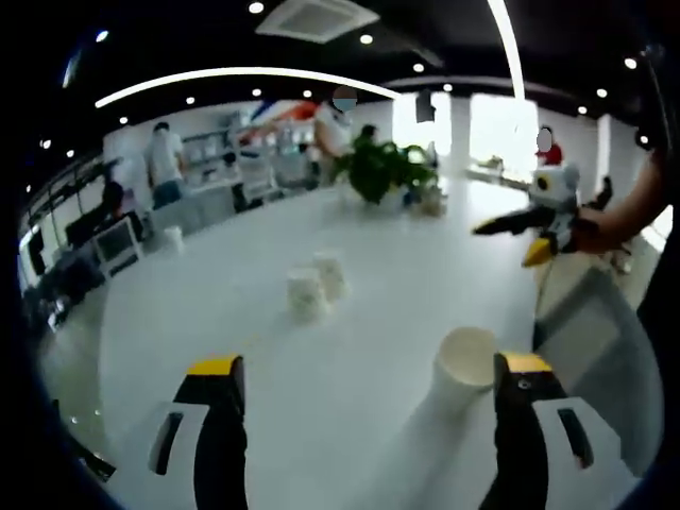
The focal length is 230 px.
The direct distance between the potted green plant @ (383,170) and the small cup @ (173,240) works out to 821 millimetres.
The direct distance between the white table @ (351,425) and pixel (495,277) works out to 437 millimetres.
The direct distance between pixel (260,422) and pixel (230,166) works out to 4768 millimetres.
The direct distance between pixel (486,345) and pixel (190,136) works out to 5386 millimetres.
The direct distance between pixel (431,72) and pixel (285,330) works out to 5466 millimetres.
